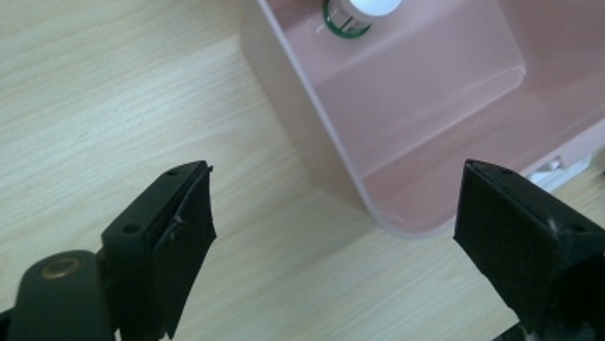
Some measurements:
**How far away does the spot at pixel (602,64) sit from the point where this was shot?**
24.3 cm

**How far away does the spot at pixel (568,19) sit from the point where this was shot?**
25.9 cm

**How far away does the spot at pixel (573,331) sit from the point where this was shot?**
7.1 cm

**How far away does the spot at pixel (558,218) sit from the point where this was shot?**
7.0 cm

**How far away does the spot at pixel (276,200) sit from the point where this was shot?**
27.5 cm

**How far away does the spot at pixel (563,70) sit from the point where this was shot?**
27.0 cm

